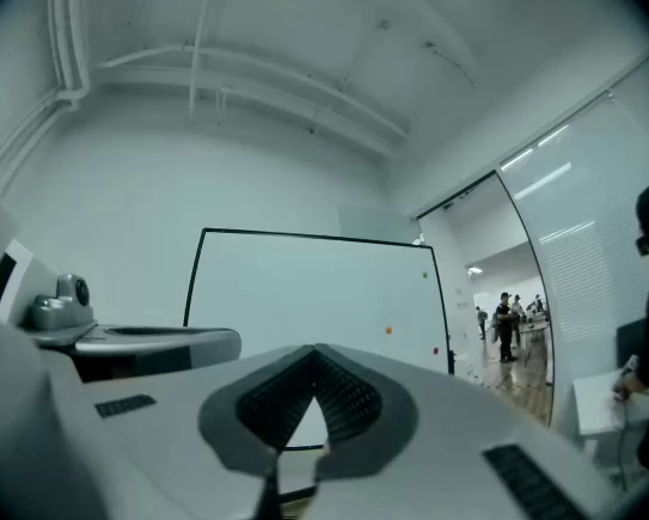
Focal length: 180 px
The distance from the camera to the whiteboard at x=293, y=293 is 71 centimetres.
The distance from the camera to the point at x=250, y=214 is 124 centimetres.
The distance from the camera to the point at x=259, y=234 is 76 centimetres.
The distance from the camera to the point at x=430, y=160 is 162 centimetres.
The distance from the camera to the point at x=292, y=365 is 8 centimetres.
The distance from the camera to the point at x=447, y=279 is 241 centimetres.
